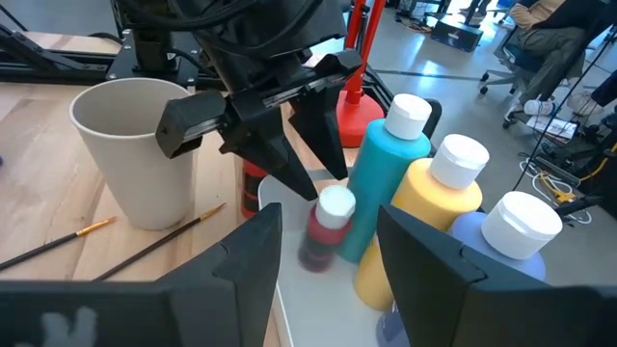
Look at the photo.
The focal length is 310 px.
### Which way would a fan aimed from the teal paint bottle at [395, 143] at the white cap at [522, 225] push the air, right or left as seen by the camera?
right

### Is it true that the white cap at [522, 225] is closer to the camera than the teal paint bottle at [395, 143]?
yes

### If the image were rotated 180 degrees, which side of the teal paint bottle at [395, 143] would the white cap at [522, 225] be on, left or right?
left

